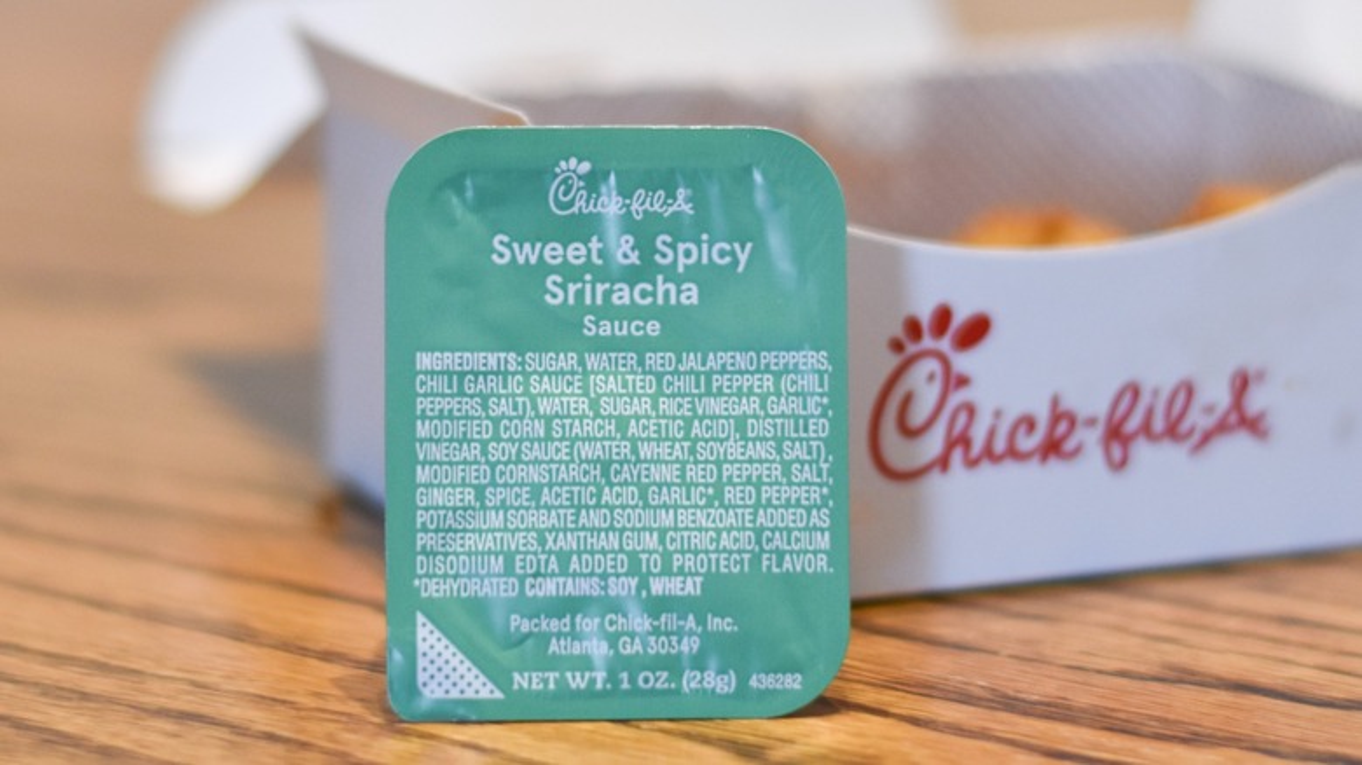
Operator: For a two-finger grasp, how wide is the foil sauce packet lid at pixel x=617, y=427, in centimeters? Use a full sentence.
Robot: For the foil sauce packet lid at pixel x=617, y=427, the width is 5.4 cm.
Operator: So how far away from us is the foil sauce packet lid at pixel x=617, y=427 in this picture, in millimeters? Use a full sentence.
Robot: The foil sauce packet lid at pixel x=617, y=427 lies at roughly 310 mm from the camera.
